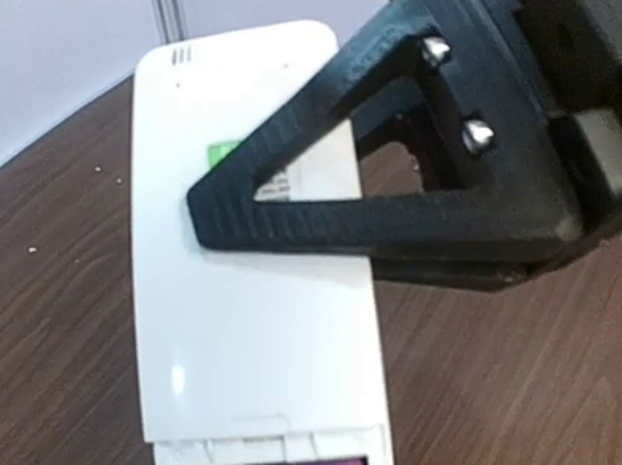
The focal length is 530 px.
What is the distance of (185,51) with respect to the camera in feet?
0.43

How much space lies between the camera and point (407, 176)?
46.8 centimetres

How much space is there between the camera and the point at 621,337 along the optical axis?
1.093 ft

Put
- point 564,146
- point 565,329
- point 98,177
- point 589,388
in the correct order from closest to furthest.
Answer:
point 564,146, point 589,388, point 565,329, point 98,177

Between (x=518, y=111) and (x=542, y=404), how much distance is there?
10.55 inches

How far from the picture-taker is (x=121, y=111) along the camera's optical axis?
1.928ft

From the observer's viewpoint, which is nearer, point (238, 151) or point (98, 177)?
point (238, 151)

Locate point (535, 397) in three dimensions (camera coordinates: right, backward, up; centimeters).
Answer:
(14.4, -30.6, -10.2)

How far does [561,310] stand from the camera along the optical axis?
35.4cm

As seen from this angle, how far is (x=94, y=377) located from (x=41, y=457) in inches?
2.64

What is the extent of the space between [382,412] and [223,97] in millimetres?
82

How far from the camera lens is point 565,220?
8.9cm

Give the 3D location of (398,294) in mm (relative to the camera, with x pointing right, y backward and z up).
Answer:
(62, -372, -44)

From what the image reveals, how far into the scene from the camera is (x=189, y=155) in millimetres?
123

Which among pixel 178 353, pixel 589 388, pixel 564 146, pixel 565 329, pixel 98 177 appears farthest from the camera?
pixel 98 177

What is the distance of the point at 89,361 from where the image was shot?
0.34 m

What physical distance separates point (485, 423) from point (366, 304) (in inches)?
9.11

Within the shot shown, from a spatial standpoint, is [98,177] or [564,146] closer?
[564,146]

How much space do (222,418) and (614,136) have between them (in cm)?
9.5

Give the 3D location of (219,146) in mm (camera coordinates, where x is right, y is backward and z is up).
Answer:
(-21, -123, 20)

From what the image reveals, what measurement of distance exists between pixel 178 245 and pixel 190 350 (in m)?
0.02

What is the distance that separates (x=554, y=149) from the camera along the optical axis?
0.300 ft

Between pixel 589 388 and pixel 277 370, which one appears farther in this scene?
pixel 589 388
